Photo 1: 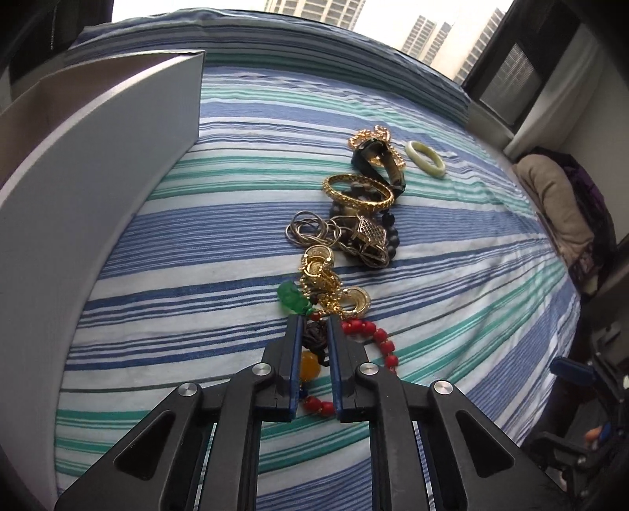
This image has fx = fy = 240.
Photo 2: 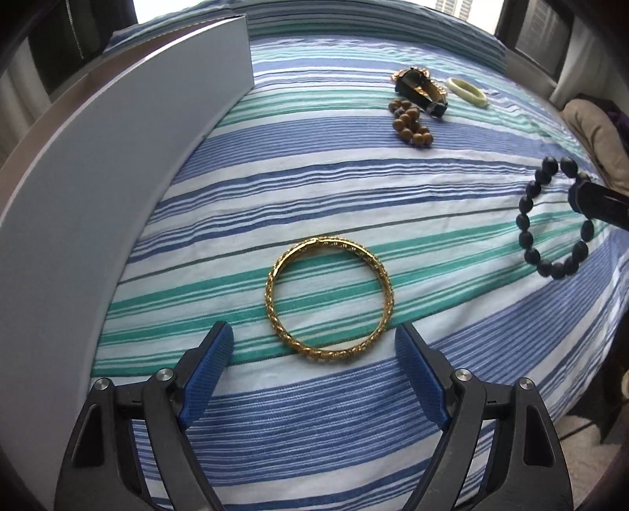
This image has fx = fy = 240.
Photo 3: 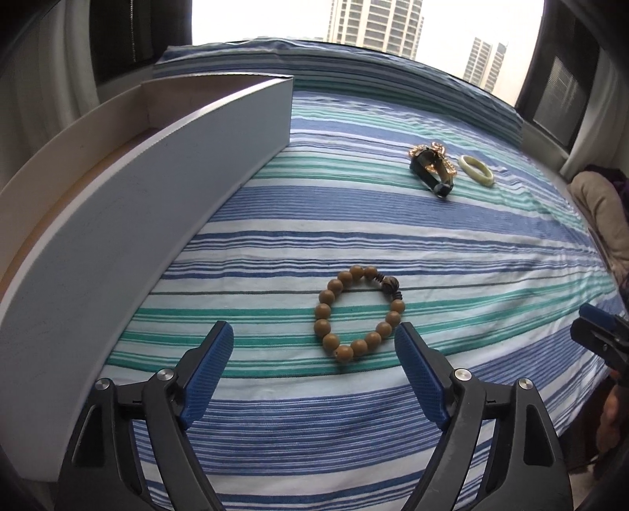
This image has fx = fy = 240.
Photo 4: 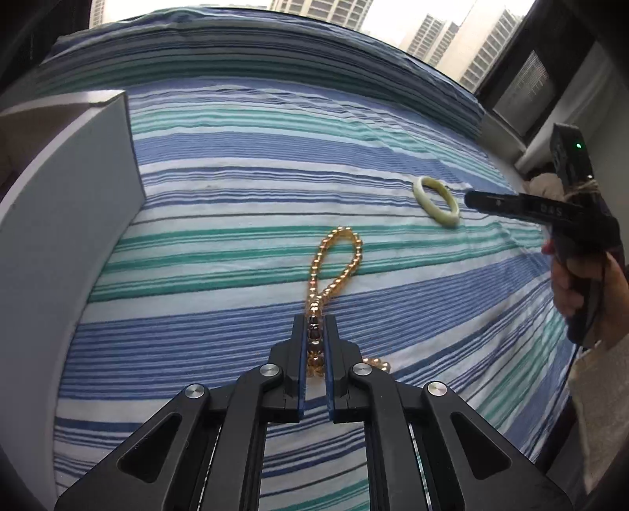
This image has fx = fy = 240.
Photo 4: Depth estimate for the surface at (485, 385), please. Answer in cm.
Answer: I'd say 17.4 cm.
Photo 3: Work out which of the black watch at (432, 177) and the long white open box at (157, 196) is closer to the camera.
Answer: The nearer one is the long white open box.
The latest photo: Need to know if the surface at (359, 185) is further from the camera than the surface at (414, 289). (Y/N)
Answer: Y
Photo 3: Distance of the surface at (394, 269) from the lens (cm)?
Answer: Depth: 20.1 cm.
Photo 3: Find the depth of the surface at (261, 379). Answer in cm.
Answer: Its depth is about 13.8 cm.
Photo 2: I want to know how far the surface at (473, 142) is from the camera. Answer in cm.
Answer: Estimated at 20.0 cm.
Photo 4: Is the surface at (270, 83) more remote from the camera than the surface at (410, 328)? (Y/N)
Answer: Y
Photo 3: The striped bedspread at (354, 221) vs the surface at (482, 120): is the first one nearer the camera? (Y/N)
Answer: Y
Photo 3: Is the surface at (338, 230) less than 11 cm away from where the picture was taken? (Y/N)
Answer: N
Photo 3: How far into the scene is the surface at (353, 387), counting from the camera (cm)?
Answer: The camera is 14.0 cm from the surface at (353, 387).
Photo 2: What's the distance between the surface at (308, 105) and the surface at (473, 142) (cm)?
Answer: roughly 18.2 cm
